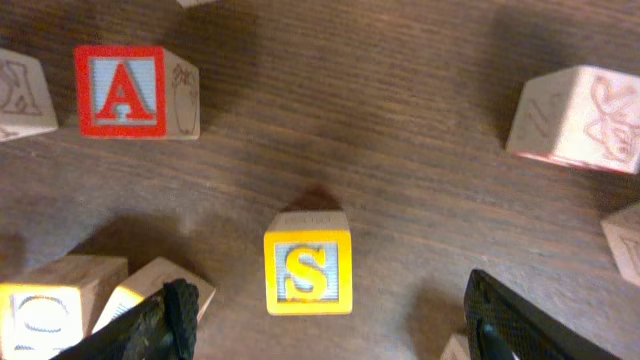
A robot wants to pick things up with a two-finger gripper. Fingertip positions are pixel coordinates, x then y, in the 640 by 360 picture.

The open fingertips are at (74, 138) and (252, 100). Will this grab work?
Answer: Yes

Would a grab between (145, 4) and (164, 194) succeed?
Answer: Yes

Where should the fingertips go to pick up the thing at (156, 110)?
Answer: [[151, 17], [163, 182]]

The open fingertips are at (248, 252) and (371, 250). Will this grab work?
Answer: Yes

